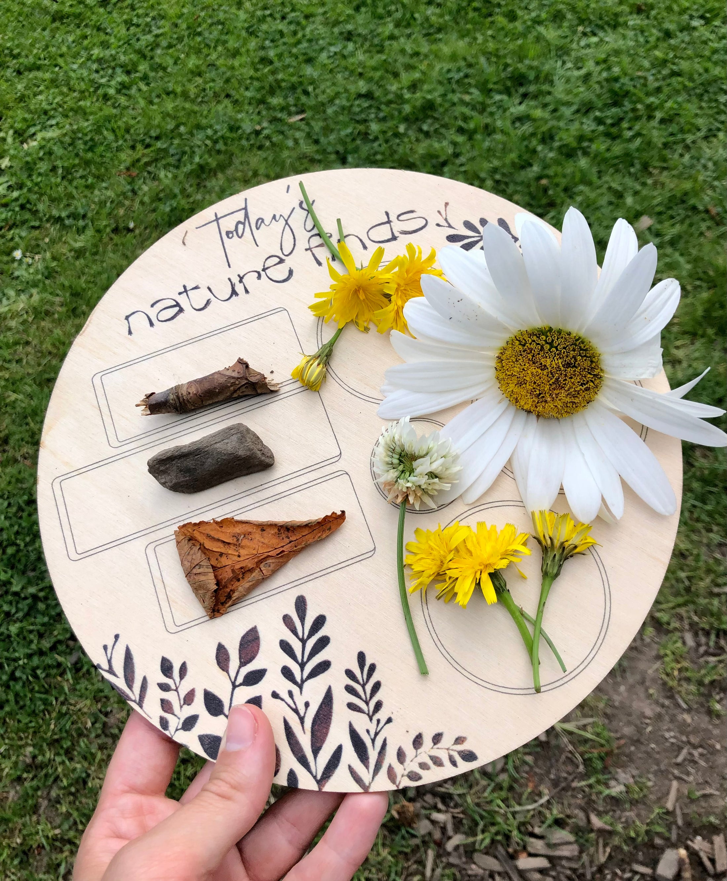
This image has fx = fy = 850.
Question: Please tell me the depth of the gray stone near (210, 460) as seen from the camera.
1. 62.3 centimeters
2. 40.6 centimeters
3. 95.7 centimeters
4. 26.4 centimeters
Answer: 4

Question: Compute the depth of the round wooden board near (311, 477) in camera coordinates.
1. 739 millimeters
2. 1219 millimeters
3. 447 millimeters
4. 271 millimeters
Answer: 4

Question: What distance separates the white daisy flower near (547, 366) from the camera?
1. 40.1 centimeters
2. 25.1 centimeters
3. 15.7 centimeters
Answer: 2

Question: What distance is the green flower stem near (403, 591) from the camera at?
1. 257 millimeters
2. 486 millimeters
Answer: 1

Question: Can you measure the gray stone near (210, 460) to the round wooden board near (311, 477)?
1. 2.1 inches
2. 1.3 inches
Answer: 2

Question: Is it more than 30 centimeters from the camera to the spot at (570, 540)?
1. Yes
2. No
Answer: 2

